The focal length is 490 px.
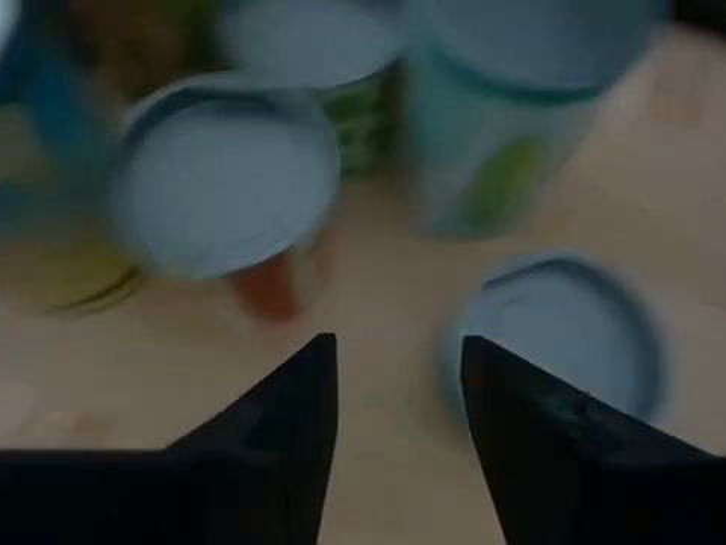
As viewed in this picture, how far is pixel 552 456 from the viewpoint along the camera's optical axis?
6.7 cm

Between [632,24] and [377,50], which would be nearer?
[632,24]

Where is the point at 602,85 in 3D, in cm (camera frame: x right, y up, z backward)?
(6.5, 5.0, -13.2)

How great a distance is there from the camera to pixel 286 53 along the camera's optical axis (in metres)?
0.164

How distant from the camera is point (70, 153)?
4.94 inches

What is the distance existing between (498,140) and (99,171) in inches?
4.57

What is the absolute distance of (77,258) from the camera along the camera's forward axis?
14.9 centimetres

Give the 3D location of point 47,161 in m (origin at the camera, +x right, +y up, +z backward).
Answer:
(-0.078, 0.027, -0.120)

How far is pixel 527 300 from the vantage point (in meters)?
0.189

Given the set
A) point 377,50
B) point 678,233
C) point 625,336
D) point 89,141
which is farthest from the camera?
point 678,233

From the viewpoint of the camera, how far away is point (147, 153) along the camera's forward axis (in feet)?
0.477

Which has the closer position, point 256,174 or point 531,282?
point 256,174

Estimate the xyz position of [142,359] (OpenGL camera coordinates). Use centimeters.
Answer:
(-8.1, -3.2, -17.9)

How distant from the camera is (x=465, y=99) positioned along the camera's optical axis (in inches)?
5.35

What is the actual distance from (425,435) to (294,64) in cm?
13.6

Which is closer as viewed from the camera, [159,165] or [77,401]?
[159,165]

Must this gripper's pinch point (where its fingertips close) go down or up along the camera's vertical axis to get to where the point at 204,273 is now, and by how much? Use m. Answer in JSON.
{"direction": "up", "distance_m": 0.020}

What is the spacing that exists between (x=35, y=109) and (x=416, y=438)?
150mm

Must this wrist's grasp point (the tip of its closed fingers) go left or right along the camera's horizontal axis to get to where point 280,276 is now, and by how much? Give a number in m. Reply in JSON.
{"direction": "left", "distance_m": 0.036}

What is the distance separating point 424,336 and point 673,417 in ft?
0.326

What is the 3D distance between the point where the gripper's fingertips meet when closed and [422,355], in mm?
80

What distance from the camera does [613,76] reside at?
0.432 ft

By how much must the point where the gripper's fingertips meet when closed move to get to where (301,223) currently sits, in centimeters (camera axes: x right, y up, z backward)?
(-2.8, 3.4, -3.1)

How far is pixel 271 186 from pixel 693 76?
23.7cm

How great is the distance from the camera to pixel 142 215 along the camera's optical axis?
0.450 ft

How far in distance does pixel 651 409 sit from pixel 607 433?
0.142m

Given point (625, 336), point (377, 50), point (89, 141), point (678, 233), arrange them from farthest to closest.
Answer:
point (678, 233) > point (625, 336) > point (377, 50) > point (89, 141)
